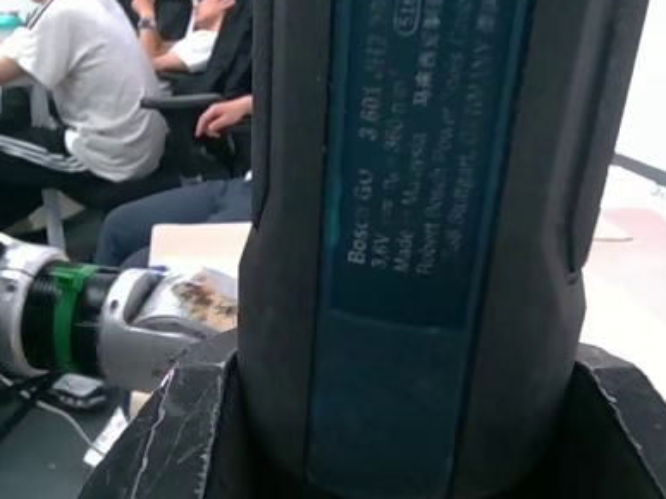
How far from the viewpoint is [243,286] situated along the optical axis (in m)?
0.071

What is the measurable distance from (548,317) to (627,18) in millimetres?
27

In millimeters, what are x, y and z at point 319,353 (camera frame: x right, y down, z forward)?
(-1, 10, 64)

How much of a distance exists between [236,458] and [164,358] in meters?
0.233

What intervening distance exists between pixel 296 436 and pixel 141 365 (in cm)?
24.3

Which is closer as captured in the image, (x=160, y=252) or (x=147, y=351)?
(x=147, y=351)

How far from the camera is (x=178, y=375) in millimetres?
74

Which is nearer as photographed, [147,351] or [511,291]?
[511,291]

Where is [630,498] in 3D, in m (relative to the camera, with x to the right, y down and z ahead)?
(0.028, 0.023, 0.062)

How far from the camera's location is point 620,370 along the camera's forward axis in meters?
0.074

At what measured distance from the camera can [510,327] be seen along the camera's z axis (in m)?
0.062

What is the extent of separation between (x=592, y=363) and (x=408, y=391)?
0.082 ft

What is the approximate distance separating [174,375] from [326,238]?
26 millimetres

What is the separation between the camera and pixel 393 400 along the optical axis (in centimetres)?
6.4

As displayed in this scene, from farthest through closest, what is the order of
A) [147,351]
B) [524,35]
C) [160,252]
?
1. [160,252]
2. [147,351]
3. [524,35]

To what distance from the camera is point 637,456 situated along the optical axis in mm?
61

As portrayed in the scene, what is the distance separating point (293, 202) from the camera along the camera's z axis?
6.2 centimetres

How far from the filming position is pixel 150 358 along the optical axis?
0.965 feet

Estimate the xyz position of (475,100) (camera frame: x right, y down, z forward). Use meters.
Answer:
(0.012, -0.012, 0.056)

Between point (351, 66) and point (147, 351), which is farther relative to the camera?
point (147, 351)

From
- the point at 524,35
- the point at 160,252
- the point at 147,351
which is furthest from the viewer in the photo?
the point at 160,252

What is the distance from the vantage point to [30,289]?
309 mm

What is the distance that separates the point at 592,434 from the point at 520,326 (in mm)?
18
